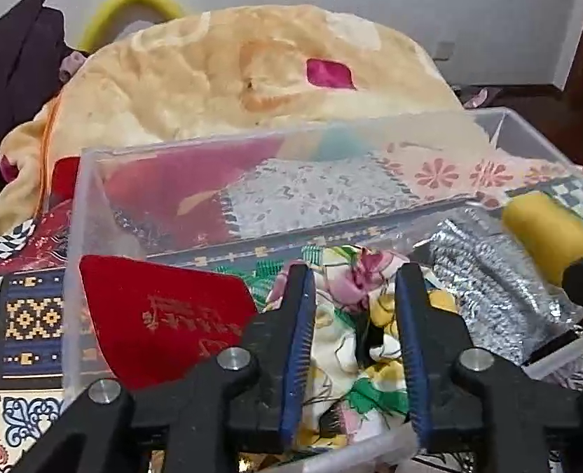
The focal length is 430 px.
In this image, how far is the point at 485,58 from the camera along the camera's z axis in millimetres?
1780

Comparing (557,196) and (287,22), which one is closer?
(557,196)

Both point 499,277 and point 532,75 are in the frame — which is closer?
point 499,277

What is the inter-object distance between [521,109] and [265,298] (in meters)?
2.17

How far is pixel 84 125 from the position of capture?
1.874 feet

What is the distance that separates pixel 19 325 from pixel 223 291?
0.447ft

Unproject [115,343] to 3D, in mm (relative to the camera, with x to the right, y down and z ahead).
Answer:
(-56, 35, 126)

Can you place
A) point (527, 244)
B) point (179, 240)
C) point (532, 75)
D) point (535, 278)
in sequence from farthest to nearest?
point (532, 75), point (179, 240), point (527, 244), point (535, 278)

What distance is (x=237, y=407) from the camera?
0.08 m

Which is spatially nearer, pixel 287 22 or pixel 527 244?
pixel 527 244

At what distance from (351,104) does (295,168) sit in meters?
0.41

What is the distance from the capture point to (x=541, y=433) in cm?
5.7

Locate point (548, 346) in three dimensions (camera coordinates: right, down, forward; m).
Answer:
(0.107, 0.051, 0.157)

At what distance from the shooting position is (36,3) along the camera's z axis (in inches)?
27.35

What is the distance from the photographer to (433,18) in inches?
61.68

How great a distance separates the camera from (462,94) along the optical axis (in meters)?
1.42

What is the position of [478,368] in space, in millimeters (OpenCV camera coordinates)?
(35, 27, 75)

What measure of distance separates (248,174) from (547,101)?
7.767ft

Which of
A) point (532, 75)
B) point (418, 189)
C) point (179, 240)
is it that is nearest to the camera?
point (179, 240)

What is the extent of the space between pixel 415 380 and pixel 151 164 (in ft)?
0.54

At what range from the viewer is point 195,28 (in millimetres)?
686

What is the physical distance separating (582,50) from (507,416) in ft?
8.16

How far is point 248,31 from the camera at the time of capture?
2.254 feet
